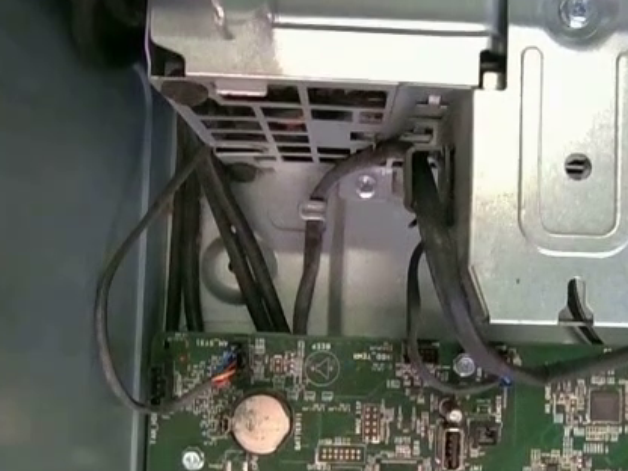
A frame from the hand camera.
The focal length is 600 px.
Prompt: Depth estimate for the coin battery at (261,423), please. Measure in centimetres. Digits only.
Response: 20.2

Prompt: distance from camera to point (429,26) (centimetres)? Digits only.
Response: 13.6

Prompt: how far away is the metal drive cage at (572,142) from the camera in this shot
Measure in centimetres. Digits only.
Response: 13.1

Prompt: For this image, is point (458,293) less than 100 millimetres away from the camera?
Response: no

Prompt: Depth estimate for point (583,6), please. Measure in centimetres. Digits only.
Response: 13.5

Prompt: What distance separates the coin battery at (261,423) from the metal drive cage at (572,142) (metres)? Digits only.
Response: 0.134

